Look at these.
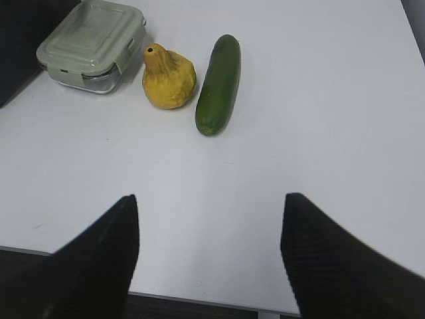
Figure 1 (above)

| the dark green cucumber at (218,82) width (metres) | 0.04 |
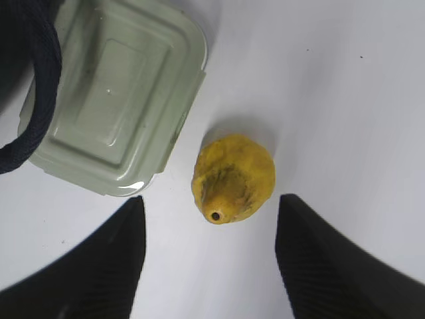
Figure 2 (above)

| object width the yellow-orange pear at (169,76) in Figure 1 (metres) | 0.06 |
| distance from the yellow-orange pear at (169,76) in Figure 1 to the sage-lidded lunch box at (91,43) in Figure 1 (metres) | 0.11 |
